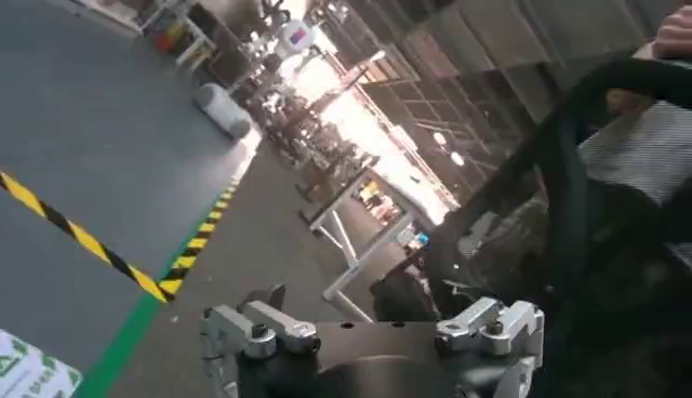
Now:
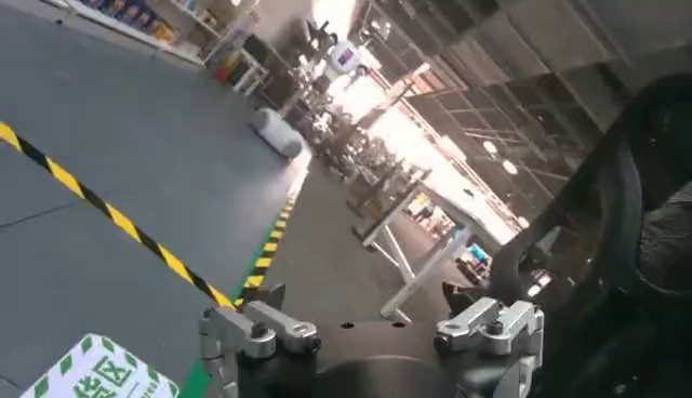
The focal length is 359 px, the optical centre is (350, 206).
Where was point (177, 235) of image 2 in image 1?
[96, 211]
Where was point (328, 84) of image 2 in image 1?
[278, 63]
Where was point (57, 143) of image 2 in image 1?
out of view
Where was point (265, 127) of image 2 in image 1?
[210, 104]
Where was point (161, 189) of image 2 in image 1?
[80, 162]
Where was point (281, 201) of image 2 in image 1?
[225, 182]
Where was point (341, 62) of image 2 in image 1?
[292, 40]
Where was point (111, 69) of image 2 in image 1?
[22, 23]
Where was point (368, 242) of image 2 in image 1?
[314, 227]
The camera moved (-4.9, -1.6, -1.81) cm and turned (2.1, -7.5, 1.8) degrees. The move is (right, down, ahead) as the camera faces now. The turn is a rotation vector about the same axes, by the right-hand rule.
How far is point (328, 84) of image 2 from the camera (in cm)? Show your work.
Same point in image 1: (278, 63)
Lens distortion: small
With the camera's turn undone = (278, 63) rotated by (-2.1, 7.5, -1.8) degrees = (322, 82)
Disparity in x = 322 - 328 = -6 px, too small to triangulate
Depth by eye ~ 370.4 cm
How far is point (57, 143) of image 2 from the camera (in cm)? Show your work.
Same point in image 1: out of view, so can't triangulate
Depth by eye ~ 106.9 cm
